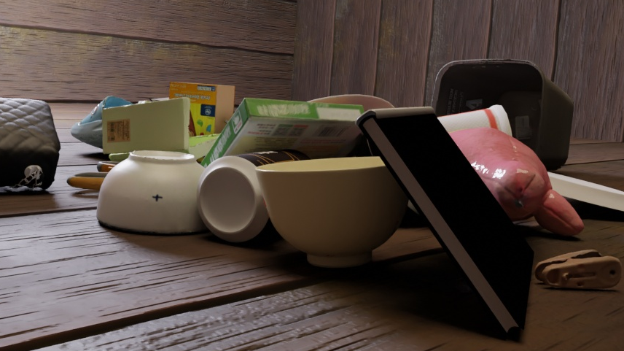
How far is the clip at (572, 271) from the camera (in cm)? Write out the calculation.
Endpoints: (534, 269), (622, 269)
True size ≈ 6.4 cm
Apparent size = 622 - 534 = 88 px
Focal length ≈ 670 px
Depth = focal length · true size / apparent size = 670 · 6.4 / 88 = 48.7 cm
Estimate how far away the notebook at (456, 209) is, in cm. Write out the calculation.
Endpoints: (368, 110), (519, 338)
True size ≈ 19.3 cm
Apparent size = √((519 - 368)² + (338 - 110)²) = 273 px
Depth = focal length · true size / apparent size = 670 · 19.3 / 273 = 47.4 cm
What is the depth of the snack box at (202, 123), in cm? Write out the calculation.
Endpoints: (201, 83), (201, 159)
True size ≈ 10.8 cm
Apparent size = 159 - 83 = 76 px
Depth = focal length · true size / apparent size = 670 · 10.8 / 76 = 95.2 cm
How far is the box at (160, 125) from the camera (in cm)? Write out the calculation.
Endpoints: (102, 136), (217, 134)
True size ≈ 15.6 cm
Apparent size = √((217 - 102)² + (136 - 134)²) = 115 px
Depth = focal length · true size / apparent size = 670 · 15.6 / 115 = 90.9 cm
